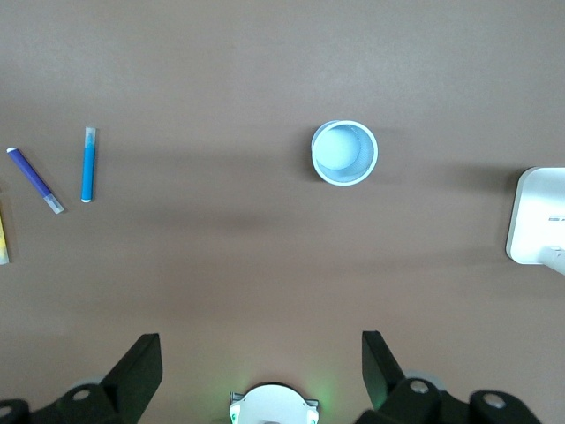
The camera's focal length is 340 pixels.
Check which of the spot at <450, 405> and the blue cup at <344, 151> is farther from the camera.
blue cup at <344, 151>
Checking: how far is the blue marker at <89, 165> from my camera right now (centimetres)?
57.7
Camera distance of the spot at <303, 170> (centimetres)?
57.3
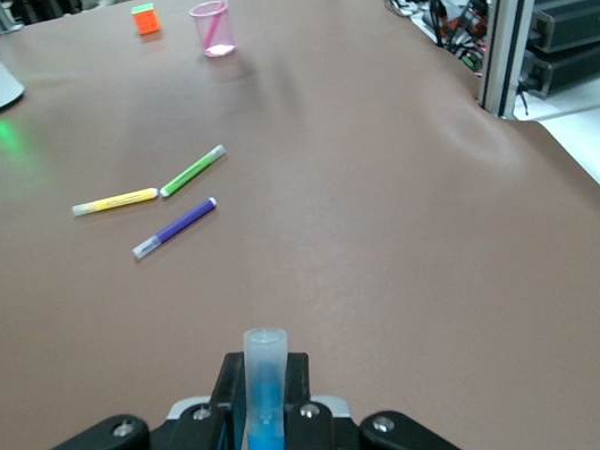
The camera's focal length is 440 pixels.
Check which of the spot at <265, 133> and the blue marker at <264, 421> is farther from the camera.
spot at <265, 133>
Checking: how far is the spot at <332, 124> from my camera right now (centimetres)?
74.3
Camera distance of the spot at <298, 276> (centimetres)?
51.8
